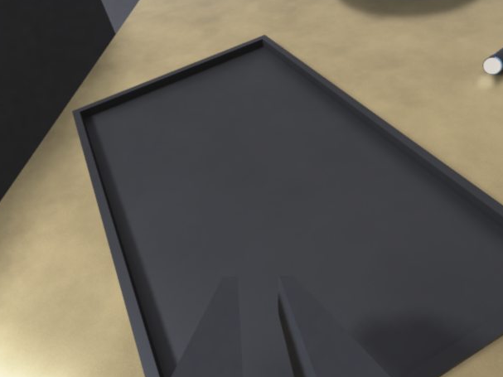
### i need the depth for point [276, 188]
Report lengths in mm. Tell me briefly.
Roughly 236 mm from the viewpoint.

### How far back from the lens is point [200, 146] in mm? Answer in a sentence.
Its depth is about 274 mm.

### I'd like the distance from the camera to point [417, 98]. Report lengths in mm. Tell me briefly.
Close to 283 mm.

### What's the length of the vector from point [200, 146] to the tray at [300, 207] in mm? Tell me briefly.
approx 99 mm

